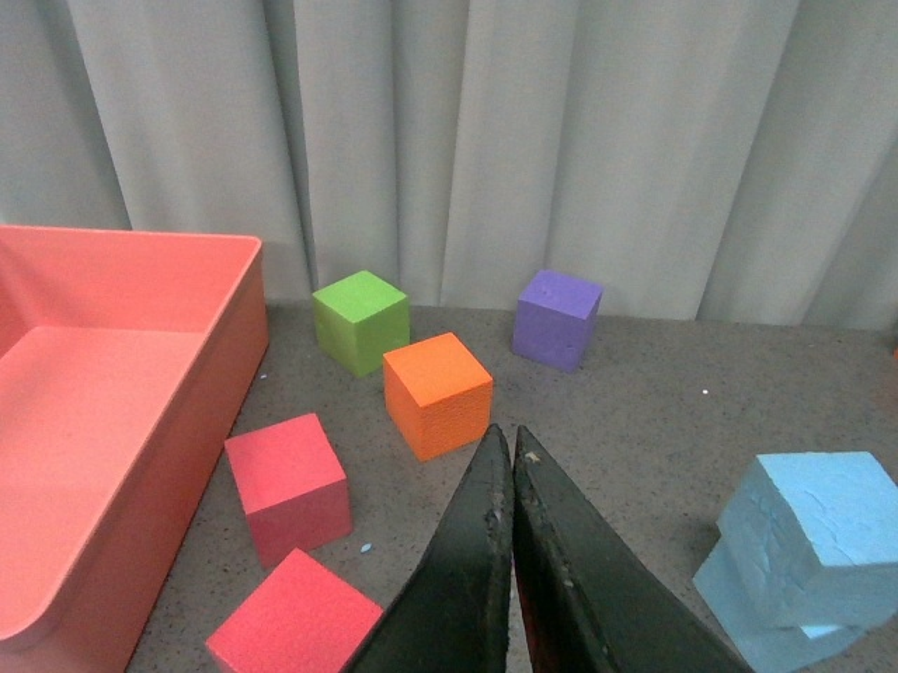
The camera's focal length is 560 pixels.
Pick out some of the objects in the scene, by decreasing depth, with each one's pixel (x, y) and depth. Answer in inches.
- red plastic bin: [129, 359]; 19.4 in
- purple cube: [556, 313]; 19.0 in
- gray curtain: [731, 160]; 18.9 in
- green cube: [359, 317]; 18.1 in
- orange cube: [438, 394]; 15.3 in
- red cube: [292, 485]; 12.6 in
- light blue cube: [766, 648]; 11.7 in
- red cube: [305, 617]; 10.2 in
- light blue cube: [810, 537]; 9.5 in

